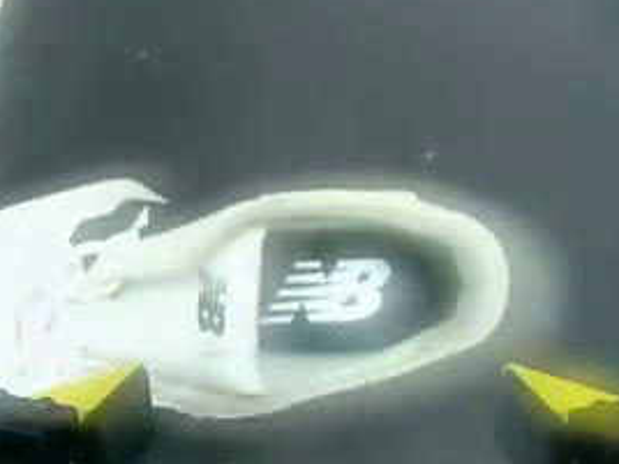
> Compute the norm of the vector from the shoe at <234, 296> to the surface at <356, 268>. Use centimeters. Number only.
7.9
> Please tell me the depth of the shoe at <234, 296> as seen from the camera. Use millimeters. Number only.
155
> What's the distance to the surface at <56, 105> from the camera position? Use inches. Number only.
10.0
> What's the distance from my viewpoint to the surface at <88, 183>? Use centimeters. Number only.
25.5
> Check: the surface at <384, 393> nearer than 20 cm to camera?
no
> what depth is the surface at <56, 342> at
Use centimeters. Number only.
17.4
